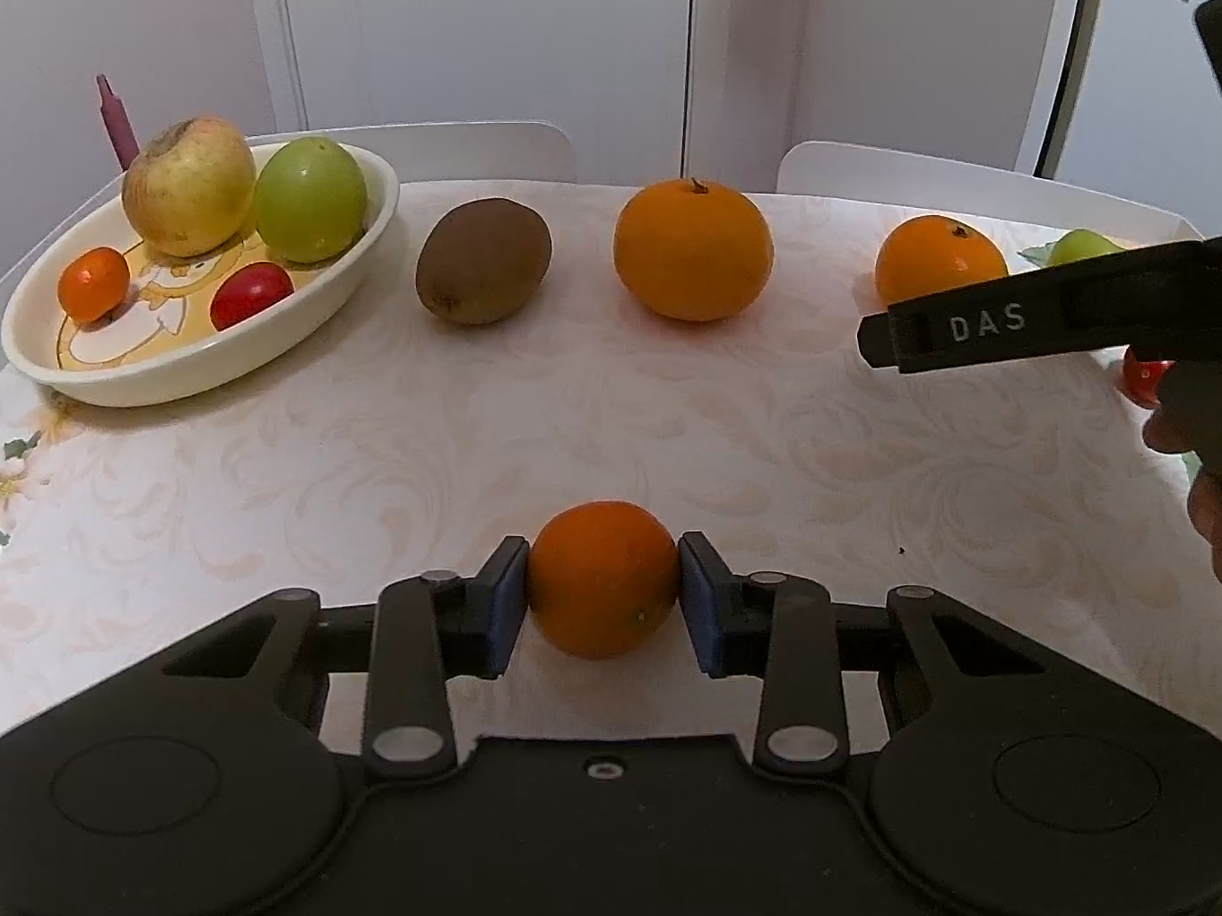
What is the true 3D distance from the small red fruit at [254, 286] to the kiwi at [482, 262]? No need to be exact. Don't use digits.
Four inches.
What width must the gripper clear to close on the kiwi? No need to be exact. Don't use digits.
Two inches.
